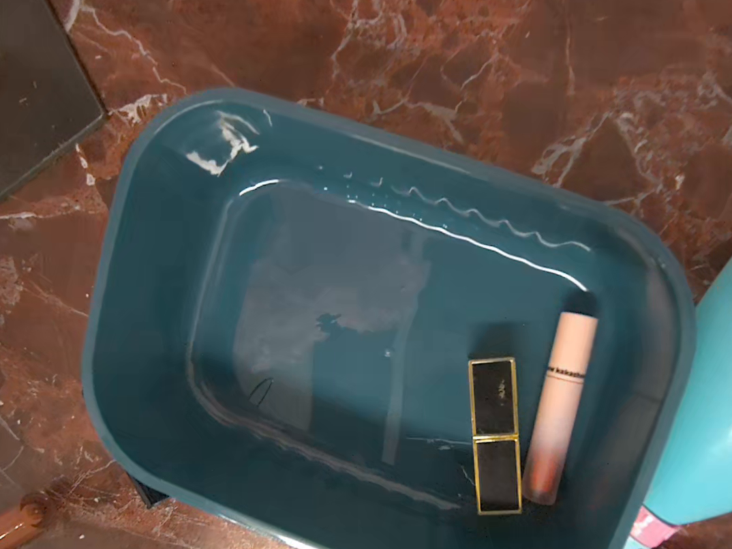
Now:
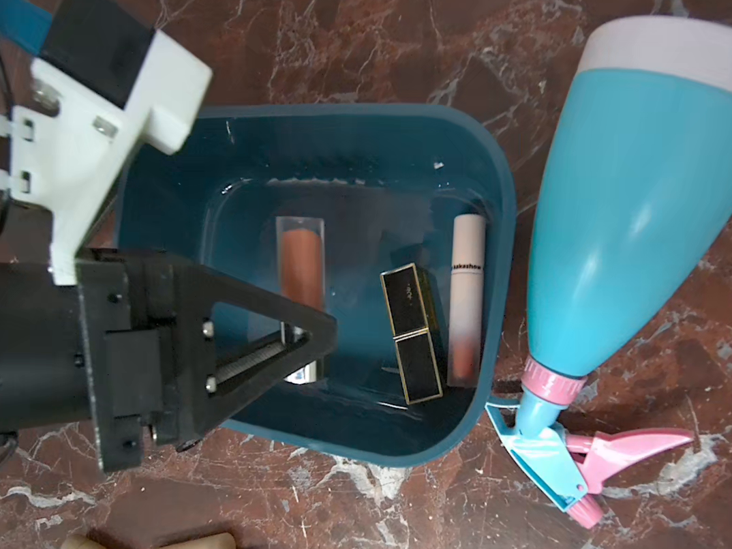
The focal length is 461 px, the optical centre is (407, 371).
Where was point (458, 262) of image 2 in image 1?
[559, 366]
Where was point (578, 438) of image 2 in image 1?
out of view
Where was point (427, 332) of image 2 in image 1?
[516, 439]
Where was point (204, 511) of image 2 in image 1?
out of view
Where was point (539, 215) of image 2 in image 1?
[698, 366]
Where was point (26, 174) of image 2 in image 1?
moved
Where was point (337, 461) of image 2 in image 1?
hidden
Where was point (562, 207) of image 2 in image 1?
out of view
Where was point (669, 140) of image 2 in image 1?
out of view
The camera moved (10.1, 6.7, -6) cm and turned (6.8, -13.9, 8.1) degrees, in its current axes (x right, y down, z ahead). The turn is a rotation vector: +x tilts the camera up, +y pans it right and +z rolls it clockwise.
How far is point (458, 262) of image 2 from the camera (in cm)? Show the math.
Match in image 1: (559, 366)
Lens distortion: small, but non-square pixels can throw off triangulation
Estimated depth: about 26.1 cm
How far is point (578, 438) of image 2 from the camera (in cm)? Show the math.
Match in image 1: out of view, so can't triangulate
Estimated depth: about 24.5 cm
